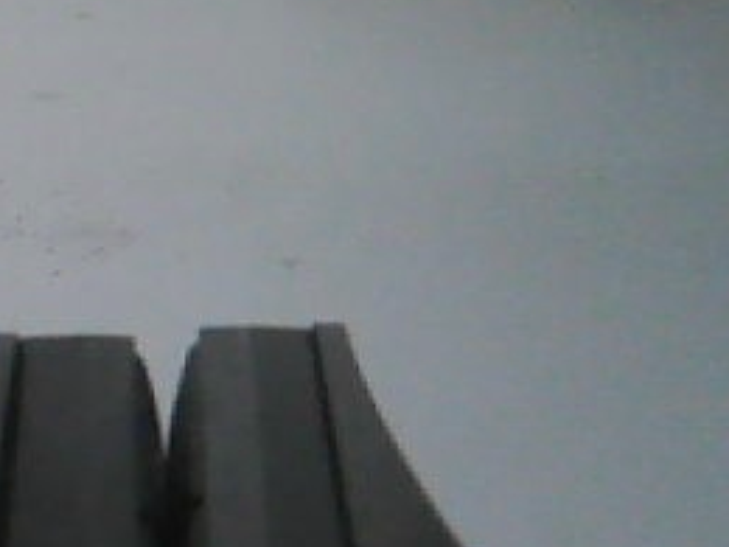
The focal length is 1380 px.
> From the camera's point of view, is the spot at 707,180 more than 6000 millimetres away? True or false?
False.
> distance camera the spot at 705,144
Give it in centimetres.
It's 246.3 centimetres away.
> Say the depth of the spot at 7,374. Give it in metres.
That's 0.143 metres.
